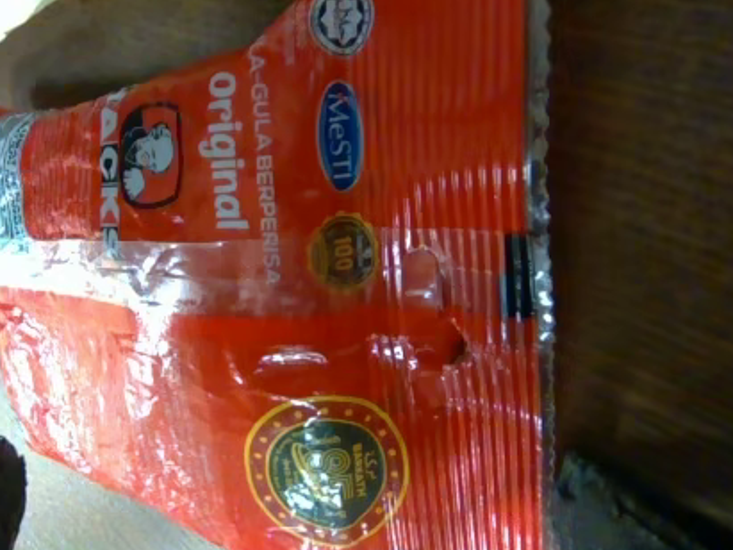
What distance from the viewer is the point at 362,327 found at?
0.278 ft

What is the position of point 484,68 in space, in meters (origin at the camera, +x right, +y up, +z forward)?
(0.014, 0.026, 0.075)

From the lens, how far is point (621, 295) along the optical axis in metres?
0.091

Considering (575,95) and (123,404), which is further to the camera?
(123,404)

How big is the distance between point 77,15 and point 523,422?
0.479 feet

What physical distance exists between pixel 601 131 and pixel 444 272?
3.2cm

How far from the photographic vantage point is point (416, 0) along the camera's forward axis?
7.7 centimetres

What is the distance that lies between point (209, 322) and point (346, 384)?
2.6cm

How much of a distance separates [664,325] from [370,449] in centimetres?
4.6

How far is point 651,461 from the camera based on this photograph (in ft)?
0.312

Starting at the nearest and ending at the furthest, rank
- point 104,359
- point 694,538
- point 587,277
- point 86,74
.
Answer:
point 694,538 < point 587,277 < point 104,359 < point 86,74

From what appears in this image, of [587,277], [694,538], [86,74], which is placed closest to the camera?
[694,538]

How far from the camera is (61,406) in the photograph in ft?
0.425

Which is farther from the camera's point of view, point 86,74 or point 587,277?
point 86,74

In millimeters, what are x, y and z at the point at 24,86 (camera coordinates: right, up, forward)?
(-106, 59, 165)

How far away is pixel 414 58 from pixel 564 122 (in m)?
0.027

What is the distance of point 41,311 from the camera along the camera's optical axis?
0.405 feet

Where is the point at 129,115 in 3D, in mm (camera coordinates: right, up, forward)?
(-42, 28, 97)

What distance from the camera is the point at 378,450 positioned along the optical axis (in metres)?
0.089

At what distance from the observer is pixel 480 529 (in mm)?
89

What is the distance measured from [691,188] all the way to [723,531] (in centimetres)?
4.2

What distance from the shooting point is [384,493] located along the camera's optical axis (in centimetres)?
9.1

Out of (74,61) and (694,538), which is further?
(74,61)
